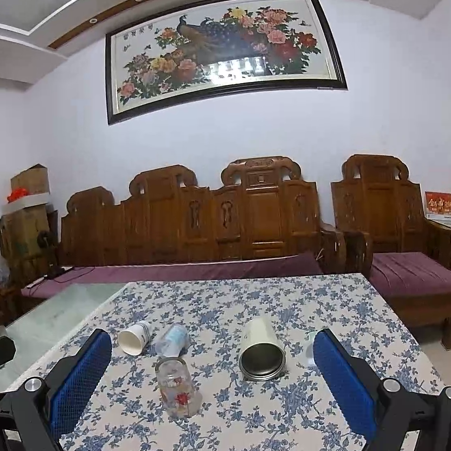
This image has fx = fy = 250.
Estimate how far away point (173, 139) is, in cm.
162.6
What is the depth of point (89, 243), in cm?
192.8
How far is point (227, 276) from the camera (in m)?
1.353
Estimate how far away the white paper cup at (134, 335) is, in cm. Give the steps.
Actual size ≈ 6.4 cm
Edges: (129, 326), (143, 349)
Size in pixels = √((143 - 129)² + (349 - 326)²) = 27 px
Distance from the camera = focal length · actual size / size in pixels = 250 · 6.4 / 27 = 59.3 cm
